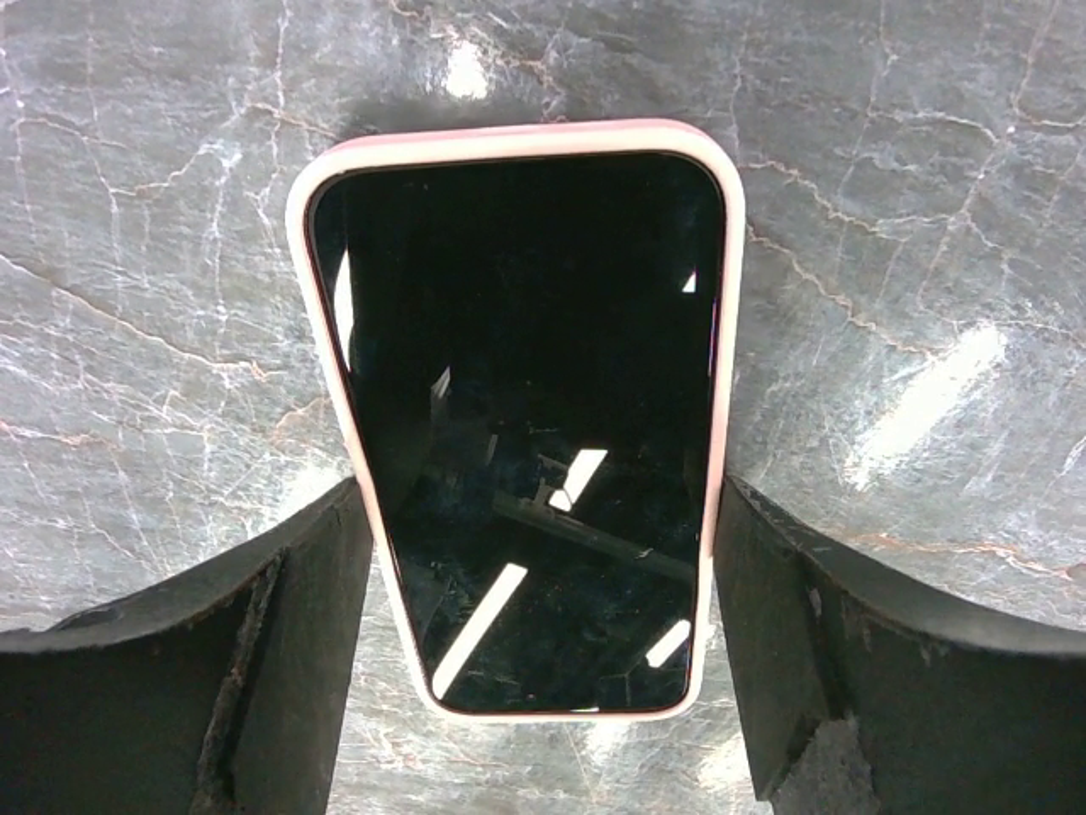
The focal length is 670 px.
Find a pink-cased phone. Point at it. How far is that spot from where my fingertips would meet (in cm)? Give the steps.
Where the fingertips would meet: at (545, 493), depth ≈ 14.9 cm
Pink-cased phone: at (635, 134), depth ≈ 10.5 cm
Forward = object depth - fingertip depth = 10.5 - 14.9 = -4.4 cm
Right of the fingertips ≈ 1.5 cm
Down from the fingertips ≈ -6.2 cm
Total distance = √(forward² + right² + down²) = √((-4.4)² + 1.5² + (-6.2)²) = 7.7 cm
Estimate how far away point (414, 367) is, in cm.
12.8
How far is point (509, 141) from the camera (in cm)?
10.6
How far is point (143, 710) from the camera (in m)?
0.06
